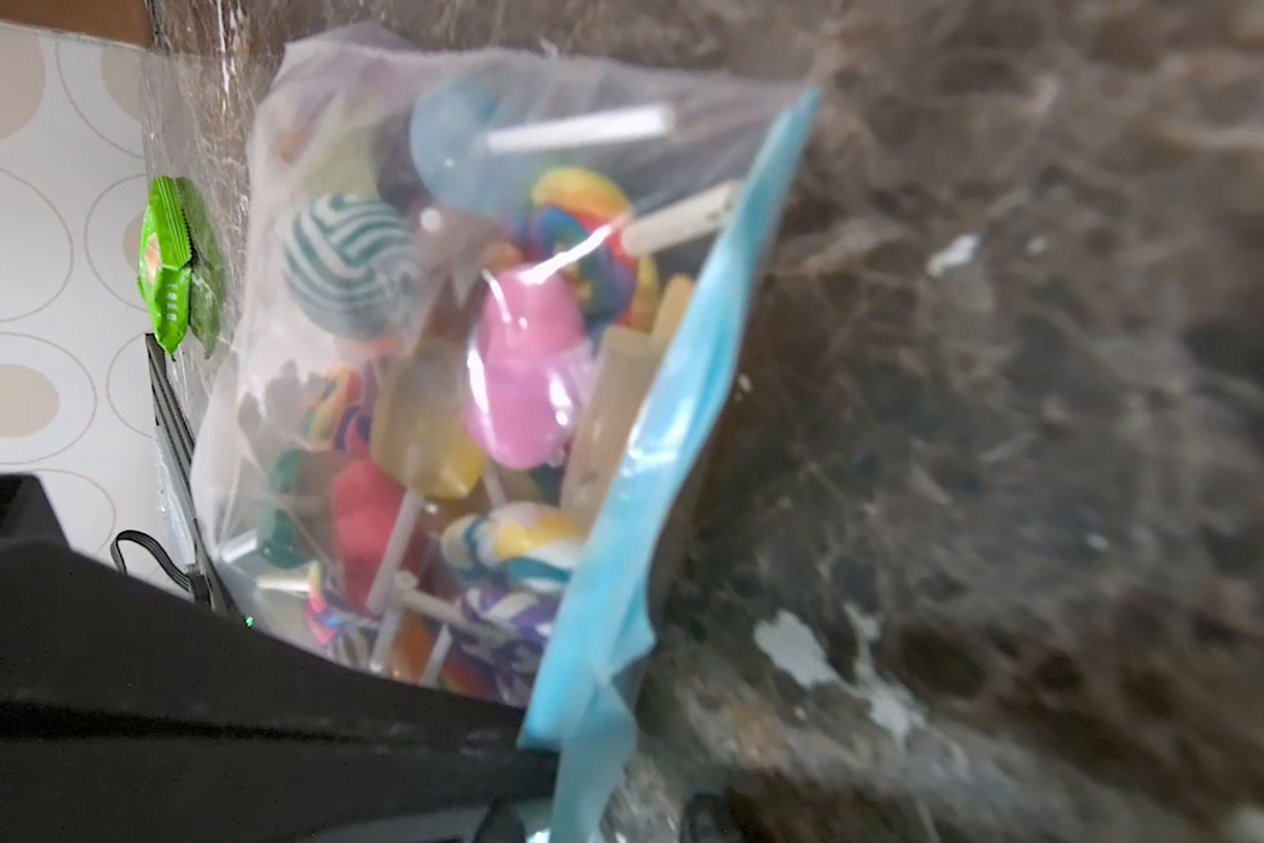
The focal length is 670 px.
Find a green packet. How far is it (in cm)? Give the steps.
Location: (167, 241)
Edges: (165, 177), (165, 350)
Size in the image = 350 − 177 = 173 px
Real size ≈ 8.7 cm
Depth = focal length × real size / size in the image = 670 × 8.7 / 173 = 33.7 cm
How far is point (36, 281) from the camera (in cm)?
48.0
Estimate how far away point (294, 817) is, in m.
0.080
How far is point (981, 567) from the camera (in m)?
0.062
